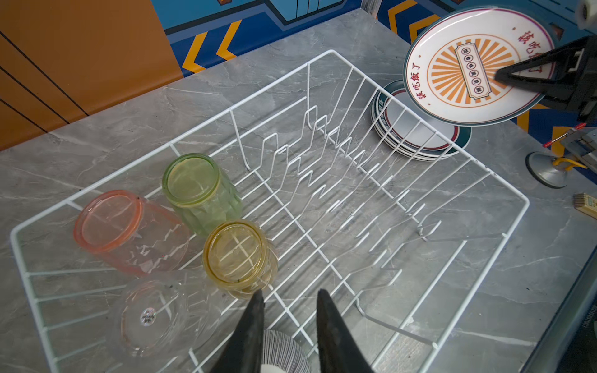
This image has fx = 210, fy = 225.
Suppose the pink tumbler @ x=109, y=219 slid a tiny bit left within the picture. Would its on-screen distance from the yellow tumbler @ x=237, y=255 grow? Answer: yes
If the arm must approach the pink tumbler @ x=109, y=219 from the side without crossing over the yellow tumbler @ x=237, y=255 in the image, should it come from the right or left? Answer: left
